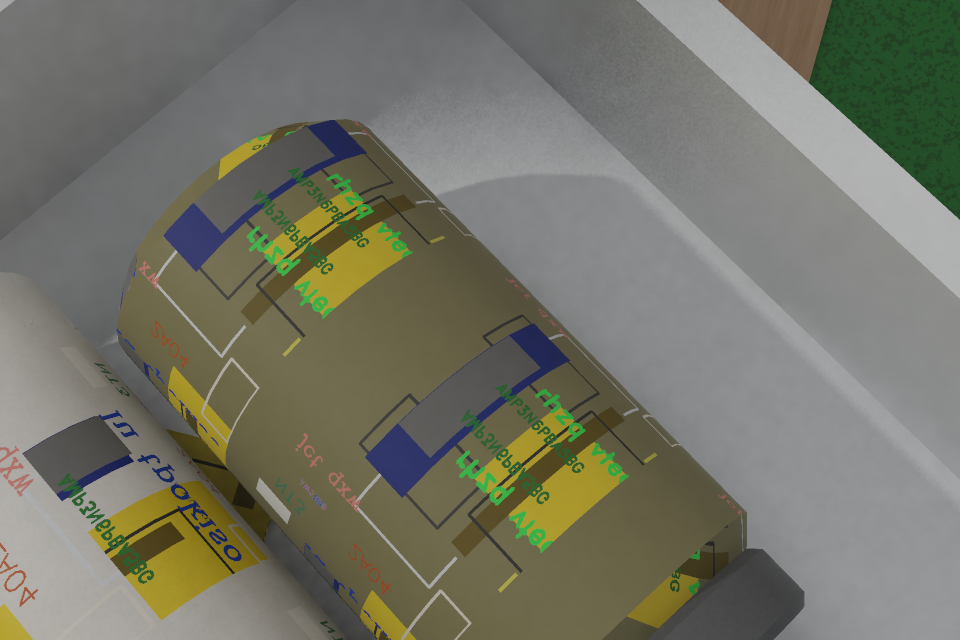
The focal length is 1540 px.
I want to know how far the point at column 529, row 281 is from the camera. Answer: Roughly 35.8 centimetres
Length of the straight line joining the point at column 220, row 198 and the point at column 225, row 318? Answer: Roughly 2.3 centimetres
What's the length of the vector from the point at column 221, row 507 to the point at column 784, row 214? Answer: Roughly 12.7 centimetres
depth from camera for the point at column 635, row 195 Answer: Roughly 36.3 centimetres
